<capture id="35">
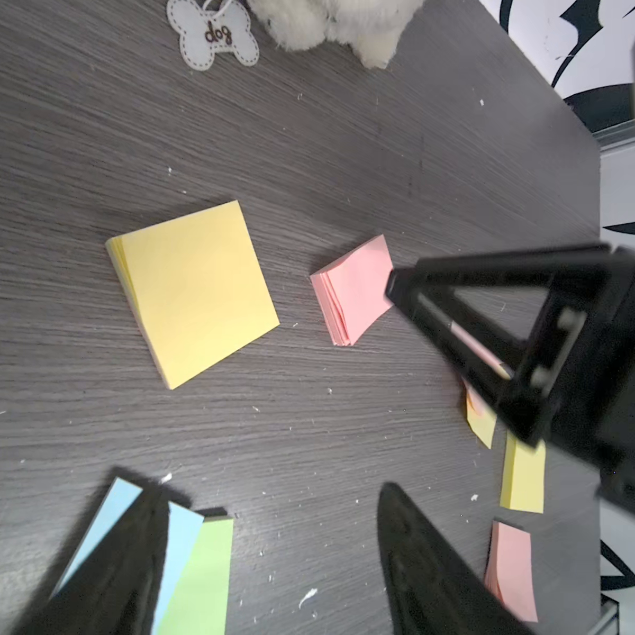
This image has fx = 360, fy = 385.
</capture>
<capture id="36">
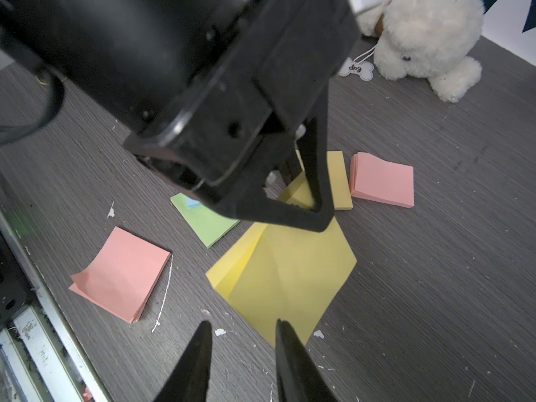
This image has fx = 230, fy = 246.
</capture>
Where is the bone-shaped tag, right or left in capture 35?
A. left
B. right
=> A
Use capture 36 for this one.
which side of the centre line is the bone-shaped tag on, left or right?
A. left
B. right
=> B
